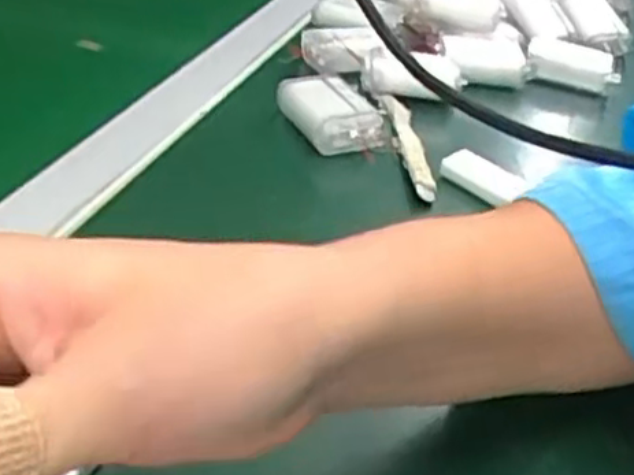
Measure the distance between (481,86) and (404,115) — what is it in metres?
0.08

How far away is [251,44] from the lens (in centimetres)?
59.1

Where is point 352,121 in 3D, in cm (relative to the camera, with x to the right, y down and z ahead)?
(1.9, -6.3, 46.2)

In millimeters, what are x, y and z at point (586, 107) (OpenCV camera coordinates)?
(187, -90, 579)

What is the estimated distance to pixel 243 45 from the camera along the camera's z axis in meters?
0.58

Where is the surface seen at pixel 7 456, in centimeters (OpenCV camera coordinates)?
(-5.4, 3.8, 15.4)

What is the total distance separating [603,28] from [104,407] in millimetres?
582

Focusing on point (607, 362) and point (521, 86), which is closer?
point (607, 362)

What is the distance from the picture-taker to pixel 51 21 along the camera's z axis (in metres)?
0.93

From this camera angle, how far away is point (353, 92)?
48.2 centimetres

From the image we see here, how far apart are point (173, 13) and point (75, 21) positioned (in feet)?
0.33

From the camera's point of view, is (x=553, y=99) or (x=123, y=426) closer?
(x=123, y=426)

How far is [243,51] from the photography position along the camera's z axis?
577 mm

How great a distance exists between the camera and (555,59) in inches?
23.35

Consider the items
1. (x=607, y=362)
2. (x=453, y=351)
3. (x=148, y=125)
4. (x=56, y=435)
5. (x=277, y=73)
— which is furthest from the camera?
(x=277, y=73)

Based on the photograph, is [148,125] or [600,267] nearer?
[600,267]

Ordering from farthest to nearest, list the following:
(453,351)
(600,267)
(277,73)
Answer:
(277,73)
(600,267)
(453,351)

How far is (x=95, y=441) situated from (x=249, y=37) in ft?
1.53

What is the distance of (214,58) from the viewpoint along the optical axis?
0.56m

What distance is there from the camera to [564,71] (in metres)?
0.58

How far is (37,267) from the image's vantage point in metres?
0.18

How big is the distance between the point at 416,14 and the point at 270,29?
0.346 ft

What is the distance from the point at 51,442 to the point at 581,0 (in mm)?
611
